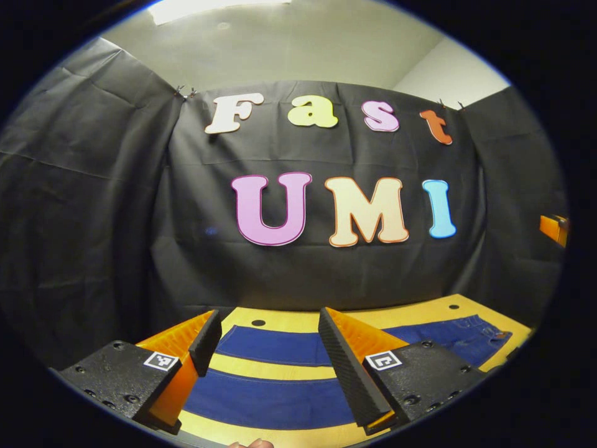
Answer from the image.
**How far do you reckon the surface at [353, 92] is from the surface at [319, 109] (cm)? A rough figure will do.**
Looks like 22 centimeters.

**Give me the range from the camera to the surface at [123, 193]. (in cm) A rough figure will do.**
47 centimeters.

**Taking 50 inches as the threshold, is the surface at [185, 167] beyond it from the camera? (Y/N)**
N

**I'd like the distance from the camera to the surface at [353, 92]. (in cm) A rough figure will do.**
Around 68 centimeters.

